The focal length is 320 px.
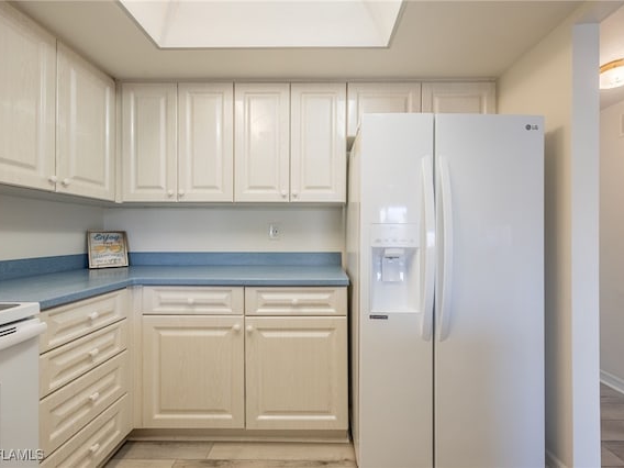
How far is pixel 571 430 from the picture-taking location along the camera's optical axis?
1406mm

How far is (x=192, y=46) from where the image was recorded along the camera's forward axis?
1.68 meters

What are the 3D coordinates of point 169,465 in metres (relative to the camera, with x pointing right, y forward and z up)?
(-0.72, 1.65, -1.17)

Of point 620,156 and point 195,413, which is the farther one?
point 620,156

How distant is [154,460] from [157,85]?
2129 millimetres

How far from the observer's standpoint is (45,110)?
1.52m

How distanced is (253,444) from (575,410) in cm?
158

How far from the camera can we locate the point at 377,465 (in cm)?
146

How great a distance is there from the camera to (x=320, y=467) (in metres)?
1.61

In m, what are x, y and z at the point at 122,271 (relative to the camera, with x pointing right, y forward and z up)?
(-1.17, 2.02, -0.23)

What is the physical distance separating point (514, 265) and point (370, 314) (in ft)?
2.26

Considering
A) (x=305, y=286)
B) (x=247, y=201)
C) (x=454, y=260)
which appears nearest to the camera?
(x=454, y=260)

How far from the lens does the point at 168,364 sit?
1.73 m

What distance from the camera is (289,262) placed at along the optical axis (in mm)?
2313

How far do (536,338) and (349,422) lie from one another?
1102 millimetres

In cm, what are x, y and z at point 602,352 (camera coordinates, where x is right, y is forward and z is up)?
(230, 249, -93)

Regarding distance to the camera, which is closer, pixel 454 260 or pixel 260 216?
pixel 454 260

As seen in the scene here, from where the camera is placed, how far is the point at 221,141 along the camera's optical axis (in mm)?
2024

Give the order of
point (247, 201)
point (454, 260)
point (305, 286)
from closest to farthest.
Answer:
point (454, 260) < point (305, 286) < point (247, 201)

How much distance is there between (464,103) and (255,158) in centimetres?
135

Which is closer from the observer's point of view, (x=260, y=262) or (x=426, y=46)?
(x=426, y=46)

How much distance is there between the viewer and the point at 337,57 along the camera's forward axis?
5.76 ft

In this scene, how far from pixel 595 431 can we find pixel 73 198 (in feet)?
9.35
